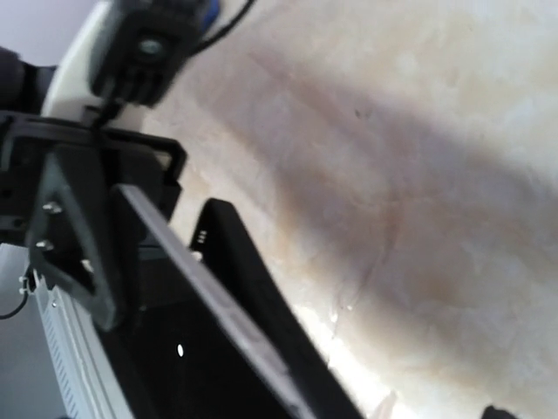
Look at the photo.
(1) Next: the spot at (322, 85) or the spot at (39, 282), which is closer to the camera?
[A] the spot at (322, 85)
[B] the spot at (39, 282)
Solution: [A]
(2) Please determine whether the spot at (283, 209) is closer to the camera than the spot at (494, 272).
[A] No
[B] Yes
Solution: [A]
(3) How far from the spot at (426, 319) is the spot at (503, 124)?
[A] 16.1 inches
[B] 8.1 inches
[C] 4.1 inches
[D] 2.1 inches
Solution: [C]
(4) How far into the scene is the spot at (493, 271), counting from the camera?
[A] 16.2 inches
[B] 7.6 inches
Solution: [B]
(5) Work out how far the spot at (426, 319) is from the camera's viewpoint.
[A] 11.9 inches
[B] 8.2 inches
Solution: [B]
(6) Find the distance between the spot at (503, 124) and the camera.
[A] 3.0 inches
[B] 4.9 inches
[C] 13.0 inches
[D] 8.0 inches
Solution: [D]
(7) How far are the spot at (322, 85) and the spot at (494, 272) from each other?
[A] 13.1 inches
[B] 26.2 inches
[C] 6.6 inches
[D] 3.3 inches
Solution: [C]
